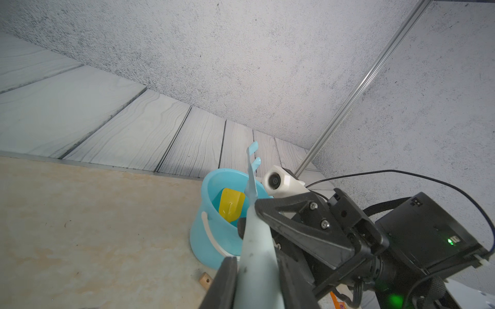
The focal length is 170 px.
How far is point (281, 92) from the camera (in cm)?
69.9
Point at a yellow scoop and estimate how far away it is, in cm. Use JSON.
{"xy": [230, 205], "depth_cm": 48.8}
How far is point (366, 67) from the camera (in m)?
0.76
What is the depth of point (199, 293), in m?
0.39
